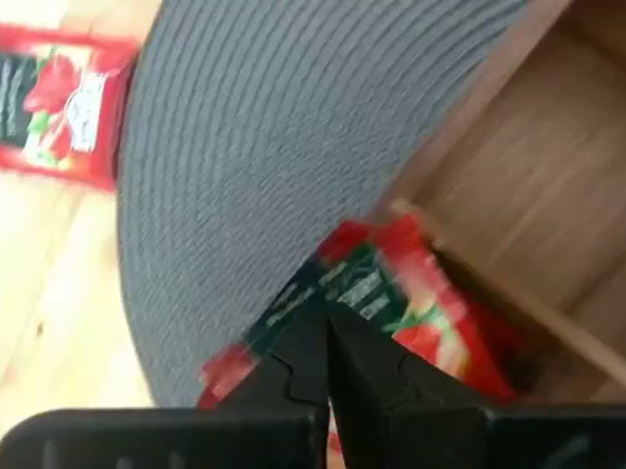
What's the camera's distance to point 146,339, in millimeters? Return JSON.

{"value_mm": 178}

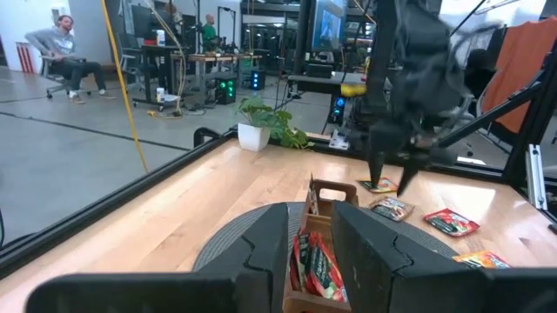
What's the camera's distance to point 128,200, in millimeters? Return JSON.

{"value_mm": 467}

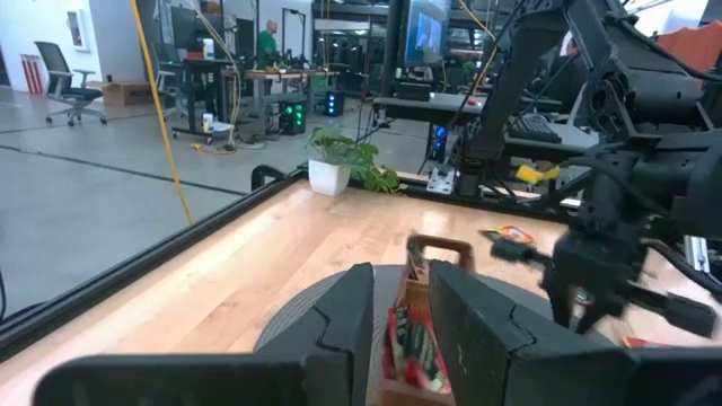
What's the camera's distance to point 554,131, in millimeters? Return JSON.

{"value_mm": 1292}

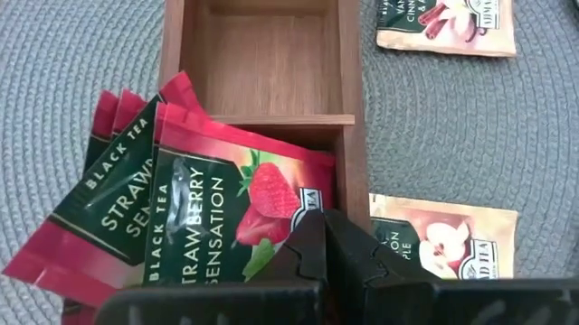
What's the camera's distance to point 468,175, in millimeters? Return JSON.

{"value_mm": 149}

